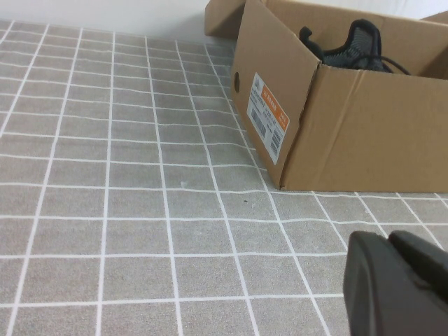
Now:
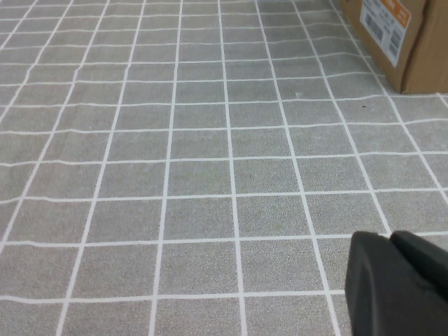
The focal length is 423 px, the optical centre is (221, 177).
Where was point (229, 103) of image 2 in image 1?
[109, 189]
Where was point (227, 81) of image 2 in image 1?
[111, 163]
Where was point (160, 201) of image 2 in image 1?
[9, 310]
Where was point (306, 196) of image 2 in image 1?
[181, 303]
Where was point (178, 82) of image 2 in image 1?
[54, 159]
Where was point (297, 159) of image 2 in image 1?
[176, 258]
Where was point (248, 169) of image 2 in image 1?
[121, 270]
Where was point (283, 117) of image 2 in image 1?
[165, 208]
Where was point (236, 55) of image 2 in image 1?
[124, 135]
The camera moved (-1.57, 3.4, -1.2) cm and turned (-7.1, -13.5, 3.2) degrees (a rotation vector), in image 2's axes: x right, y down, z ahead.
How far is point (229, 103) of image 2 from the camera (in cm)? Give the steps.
Same point in image 1: (109, 189)
Lens distortion: small
Corrected for the turn = (109, 189) rotated by (7.1, 13.5, -3.2) degrees = (210, 140)
Shift in y = 140 - 103 = 37 px
Pixels from centre = 140 - 177 = -37 px
Depth = (focal length × move down - pixels from centre × move ahead) / shift = (423 × 3.4 - (-37) × (-1.2)) / 37 = (1438.2 - 44.4) / 37 = 1393.8 / 37 = 37.7 cm
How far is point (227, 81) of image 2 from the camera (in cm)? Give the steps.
Same point in image 1: (111, 163)
Lens distortion: small
Corrected for the turn = (111, 163) rotated by (7.1, 13.5, -3.2) degrees = (210, 114)
Shift in y = 114 - 81 = 33 px
Pixels from centre = 114 - 177 = -63 px
Depth = (focal length × move down - pixels from centre × move ahead) / shift = (423 × 3.4 - (-63) × (-1.2)) / 33 = (1438.2 - 75.6) / 33 = 1362.6 / 33 = 41.3 cm
